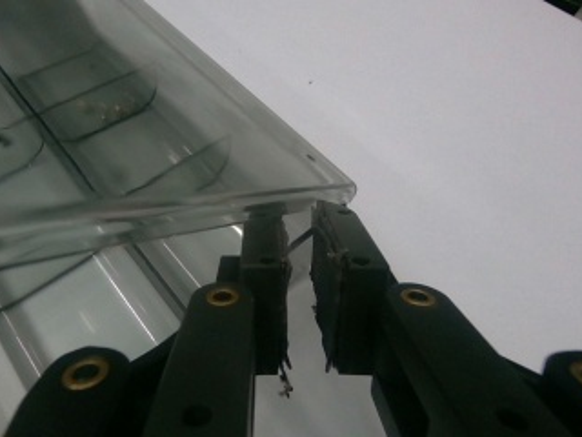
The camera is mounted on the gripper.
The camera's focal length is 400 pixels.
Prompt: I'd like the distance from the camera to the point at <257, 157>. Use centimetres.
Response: Somewhere near 19.4 cm.

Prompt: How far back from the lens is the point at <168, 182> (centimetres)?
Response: That's 18.0 cm.

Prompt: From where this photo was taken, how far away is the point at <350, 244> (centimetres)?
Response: Close to 8.7 cm.

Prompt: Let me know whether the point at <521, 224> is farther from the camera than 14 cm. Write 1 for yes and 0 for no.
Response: 1

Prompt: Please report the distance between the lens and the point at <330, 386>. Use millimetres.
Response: 148 mm.

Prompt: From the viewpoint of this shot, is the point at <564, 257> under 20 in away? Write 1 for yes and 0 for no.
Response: 1

